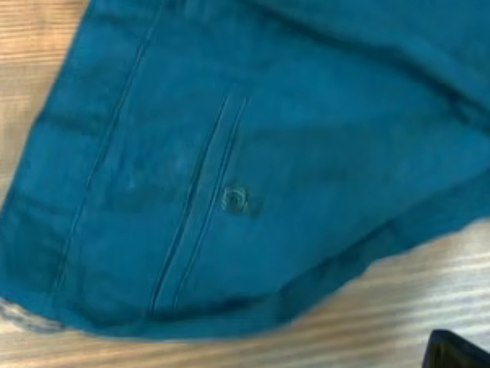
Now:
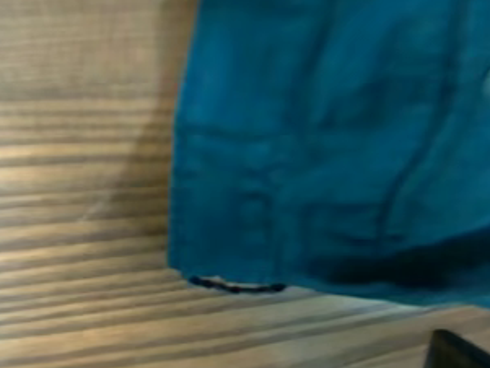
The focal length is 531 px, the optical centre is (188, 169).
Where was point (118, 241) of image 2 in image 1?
[127, 364]
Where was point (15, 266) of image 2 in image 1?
out of view
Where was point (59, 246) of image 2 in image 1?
out of view
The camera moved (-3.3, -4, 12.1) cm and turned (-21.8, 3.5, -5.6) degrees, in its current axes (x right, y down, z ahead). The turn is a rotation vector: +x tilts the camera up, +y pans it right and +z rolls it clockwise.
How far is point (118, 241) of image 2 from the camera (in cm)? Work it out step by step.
Match in image 1: (127, 364)
Lens distortion: small
Without the rotation = (127, 364) rotated by (21.8, -3.5, 5.6) degrees = (90, 147)
Shift in y = 147 - 241 = -94 px
Pixels from centre = 147 - 169 = -22 px
Depth = (focal length * move down - pixels from centre * move ahead) / shift = (531 * (-4) - (-22) * 12.1) / (-94) = (-2124 - (-266.2)) / (-94) = -1857.8 / (-94) = 19.8 cm
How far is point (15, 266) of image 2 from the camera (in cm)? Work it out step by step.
Match in image 1: out of view, so can't triangulate
Depth by eye ≈ 19.1 cm
